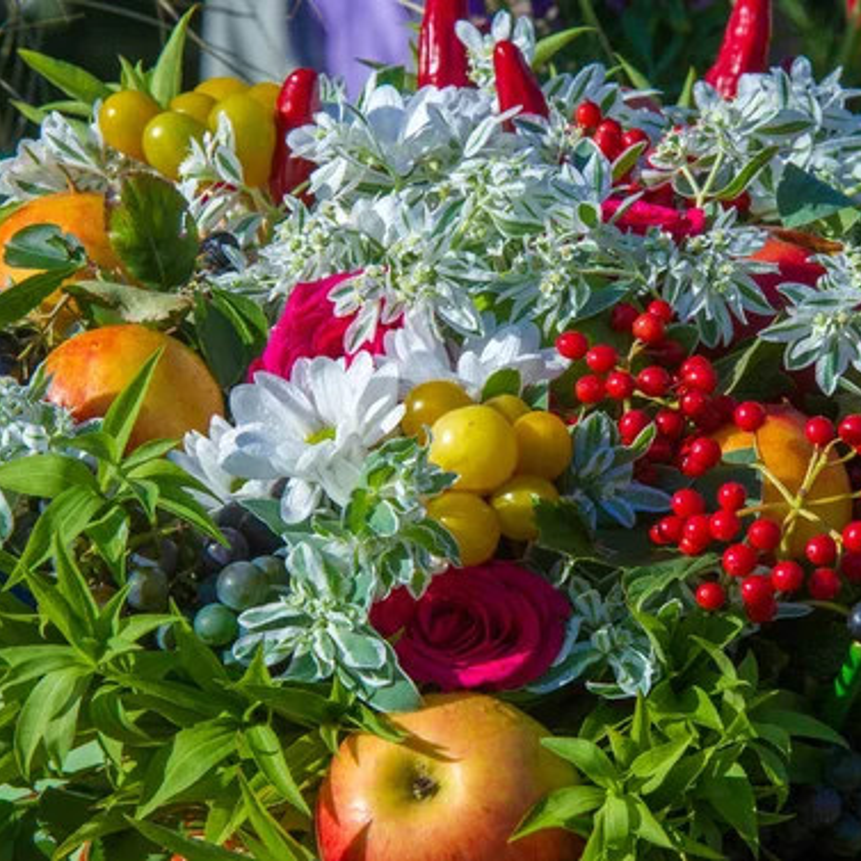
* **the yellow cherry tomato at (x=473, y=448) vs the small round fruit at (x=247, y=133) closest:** the yellow cherry tomato
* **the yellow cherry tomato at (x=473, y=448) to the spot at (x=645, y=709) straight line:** 93 mm
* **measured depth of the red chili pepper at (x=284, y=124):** 998 mm
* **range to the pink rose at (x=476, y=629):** 818 mm
